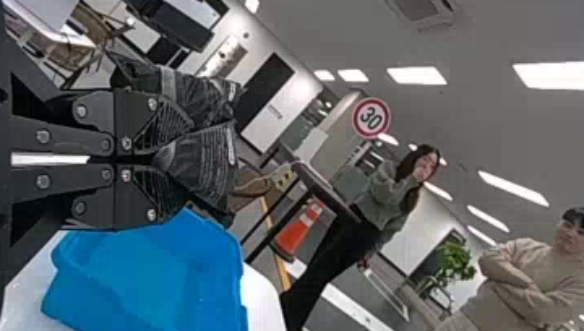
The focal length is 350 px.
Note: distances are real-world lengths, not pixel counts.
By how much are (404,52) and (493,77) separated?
1.072 m

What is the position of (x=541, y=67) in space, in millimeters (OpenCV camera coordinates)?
(1868, -737, 2534)

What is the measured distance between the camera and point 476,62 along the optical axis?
3138 millimetres

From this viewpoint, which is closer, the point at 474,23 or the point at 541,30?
the point at 541,30

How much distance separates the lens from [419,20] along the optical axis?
322.0 centimetres

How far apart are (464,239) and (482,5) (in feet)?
17.941

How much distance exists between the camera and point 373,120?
12.841 ft

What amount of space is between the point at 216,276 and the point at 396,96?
16.043 feet

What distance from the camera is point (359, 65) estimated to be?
5107mm

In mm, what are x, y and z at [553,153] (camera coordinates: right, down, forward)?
(2621, -122, 3394)

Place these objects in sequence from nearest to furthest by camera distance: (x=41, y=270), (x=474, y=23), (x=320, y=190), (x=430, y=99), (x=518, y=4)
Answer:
(x=41, y=270) < (x=320, y=190) < (x=518, y=4) < (x=474, y=23) < (x=430, y=99)

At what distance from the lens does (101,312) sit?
35.6cm

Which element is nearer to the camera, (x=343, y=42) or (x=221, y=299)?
(x=221, y=299)

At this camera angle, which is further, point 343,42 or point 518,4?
point 343,42

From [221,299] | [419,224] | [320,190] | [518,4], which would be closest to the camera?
[221,299]

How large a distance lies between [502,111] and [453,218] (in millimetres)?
3989

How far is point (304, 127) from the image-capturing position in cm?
702.0

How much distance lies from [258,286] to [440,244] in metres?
6.903

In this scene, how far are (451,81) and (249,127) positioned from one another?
161.53 inches

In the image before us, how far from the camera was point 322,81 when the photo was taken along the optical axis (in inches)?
273.20

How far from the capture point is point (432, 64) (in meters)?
3.678

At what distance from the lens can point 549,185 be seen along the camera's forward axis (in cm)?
395.9

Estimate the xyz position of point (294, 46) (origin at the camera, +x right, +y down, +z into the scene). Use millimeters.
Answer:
(51, -2185, 6388)
